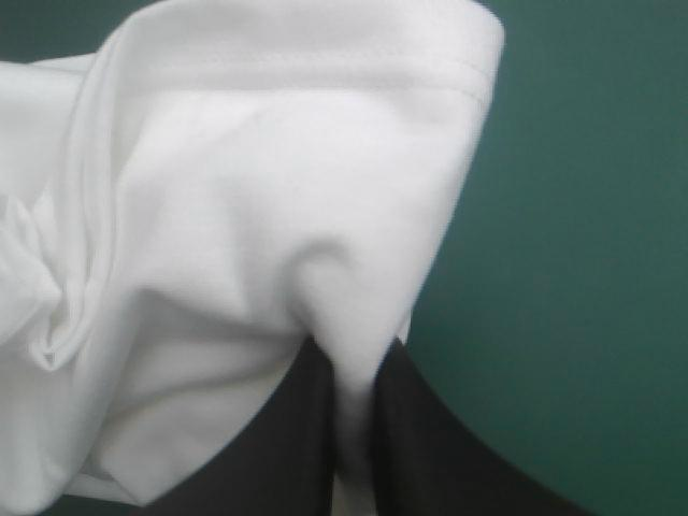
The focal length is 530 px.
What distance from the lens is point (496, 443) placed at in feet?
0.652

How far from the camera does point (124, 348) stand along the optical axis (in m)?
0.137

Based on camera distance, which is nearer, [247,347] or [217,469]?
[217,469]

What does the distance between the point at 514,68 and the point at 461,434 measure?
17.0 cm

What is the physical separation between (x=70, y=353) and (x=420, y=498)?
0.114 m

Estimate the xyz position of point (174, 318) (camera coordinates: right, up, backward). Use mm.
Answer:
(-41, -21, -131)

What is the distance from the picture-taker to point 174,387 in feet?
0.450

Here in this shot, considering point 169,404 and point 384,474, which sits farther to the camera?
point 169,404

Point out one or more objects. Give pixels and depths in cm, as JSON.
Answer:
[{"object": "T-shirt", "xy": [269, 215], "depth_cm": 11.8}]

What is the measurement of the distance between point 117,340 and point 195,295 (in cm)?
2.8

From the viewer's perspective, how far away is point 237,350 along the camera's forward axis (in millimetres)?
131

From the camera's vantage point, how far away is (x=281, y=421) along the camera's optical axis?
3.26 inches

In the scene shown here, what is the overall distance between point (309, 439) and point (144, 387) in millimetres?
78

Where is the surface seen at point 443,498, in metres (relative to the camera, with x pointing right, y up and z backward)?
(0.012, -0.031, -0.062)

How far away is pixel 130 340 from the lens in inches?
5.35

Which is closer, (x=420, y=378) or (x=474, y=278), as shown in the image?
(x=420, y=378)

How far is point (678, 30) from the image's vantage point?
0.214 metres

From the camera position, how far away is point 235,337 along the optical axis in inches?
5.13
